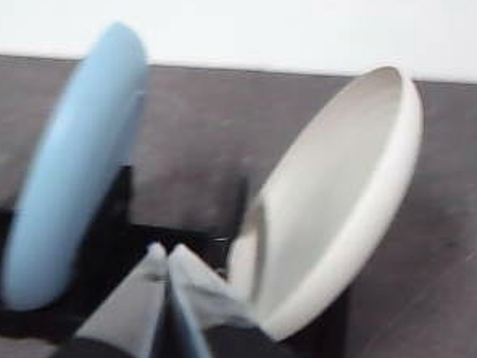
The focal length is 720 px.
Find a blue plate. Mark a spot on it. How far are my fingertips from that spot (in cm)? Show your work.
Where the fingertips would meet: at (168, 270), depth ≈ 13.4 cm
Blue plate: at (86, 144), depth ≈ 38.0 cm
Forward = object depth − fingertip depth = 38.0 − 13.4 = 24.6 cm
Right of the fingertips ≈ -4.3 cm
Down from the fingertips ≈ -1.8 cm
Distance = √(forward² + right² + down²) = √(24.6² + (-4.3)² + (-1.8)²) = 25.0 cm
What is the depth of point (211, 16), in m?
0.81
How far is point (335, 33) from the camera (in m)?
0.79
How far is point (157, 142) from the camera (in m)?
0.69
